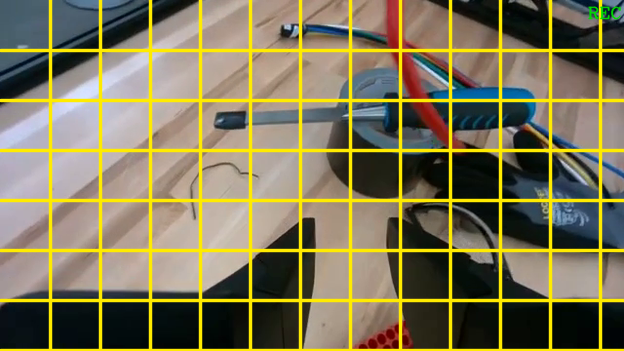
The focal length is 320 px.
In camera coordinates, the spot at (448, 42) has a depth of 0.49 m.
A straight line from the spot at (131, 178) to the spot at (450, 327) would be 0.30 m long.
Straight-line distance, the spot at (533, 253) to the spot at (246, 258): 0.27 m.
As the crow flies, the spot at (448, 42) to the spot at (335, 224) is 0.37 m.
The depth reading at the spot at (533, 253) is 0.30 m.
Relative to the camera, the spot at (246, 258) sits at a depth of 0.26 m.
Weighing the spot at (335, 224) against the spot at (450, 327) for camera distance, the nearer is the spot at (450, 327).
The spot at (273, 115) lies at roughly 0.26 m from the camera.
